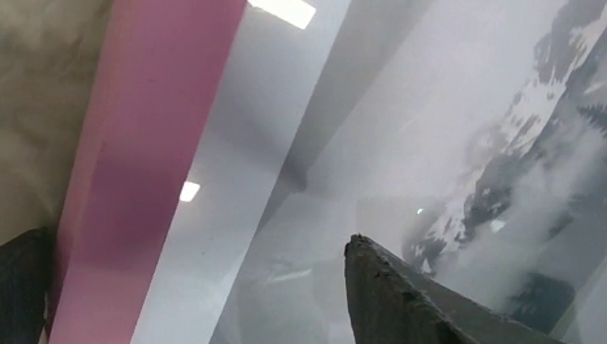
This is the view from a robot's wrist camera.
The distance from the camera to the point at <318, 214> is 164 millimetres.
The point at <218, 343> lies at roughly 177 millimetres from the camera.
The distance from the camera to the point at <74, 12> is 113 millimetres.
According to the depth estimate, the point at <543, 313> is 241 millimetres from the camera.
